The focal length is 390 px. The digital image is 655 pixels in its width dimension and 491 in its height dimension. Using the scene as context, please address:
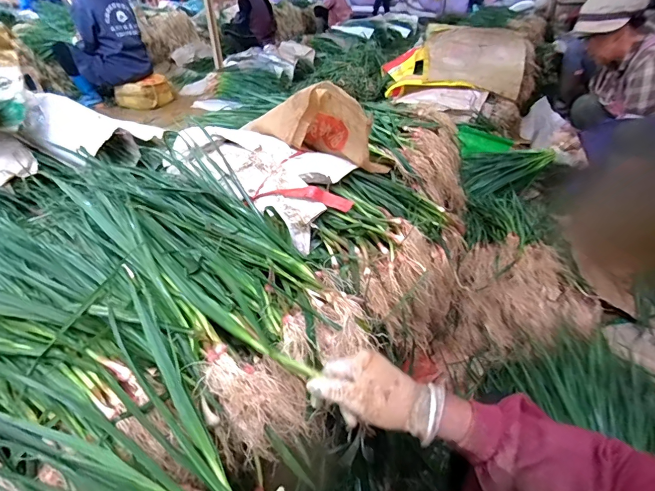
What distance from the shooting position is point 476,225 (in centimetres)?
121.6

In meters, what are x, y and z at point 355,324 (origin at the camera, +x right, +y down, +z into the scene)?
(0.043, 0.118, 0.585)

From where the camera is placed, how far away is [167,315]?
53.2cm

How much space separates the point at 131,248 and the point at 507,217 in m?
1.035

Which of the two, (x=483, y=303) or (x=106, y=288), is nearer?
(x=106, y=288)

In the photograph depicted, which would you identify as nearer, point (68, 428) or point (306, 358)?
point (68, 428)

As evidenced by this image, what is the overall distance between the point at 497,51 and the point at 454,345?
1.773 meters

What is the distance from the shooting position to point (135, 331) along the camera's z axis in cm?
51.2

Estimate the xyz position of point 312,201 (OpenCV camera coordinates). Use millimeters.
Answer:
(-26, -76, 672)

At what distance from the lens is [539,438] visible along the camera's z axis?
36.8 cm

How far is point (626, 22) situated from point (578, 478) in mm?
1885

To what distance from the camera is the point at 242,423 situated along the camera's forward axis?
1.543 ft

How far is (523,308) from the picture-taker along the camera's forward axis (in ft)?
3.292

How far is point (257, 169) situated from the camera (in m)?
0.738

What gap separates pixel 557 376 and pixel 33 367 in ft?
3.122

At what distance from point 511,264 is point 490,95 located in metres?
1.341

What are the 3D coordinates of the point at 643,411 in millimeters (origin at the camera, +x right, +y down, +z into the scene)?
(683, 359, 827)

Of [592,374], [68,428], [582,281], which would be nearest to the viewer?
[68,428]

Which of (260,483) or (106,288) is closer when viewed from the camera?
(260,483)

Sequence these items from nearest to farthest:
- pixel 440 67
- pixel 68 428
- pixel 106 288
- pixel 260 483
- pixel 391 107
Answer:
pixel 68 428
pixel 260 483
pixel 106 288
pixel 391 107
pixel 440 67

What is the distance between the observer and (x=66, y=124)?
1.711 metres

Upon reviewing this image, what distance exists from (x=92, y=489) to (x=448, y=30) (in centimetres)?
255.5

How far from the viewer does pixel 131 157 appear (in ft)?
6.097
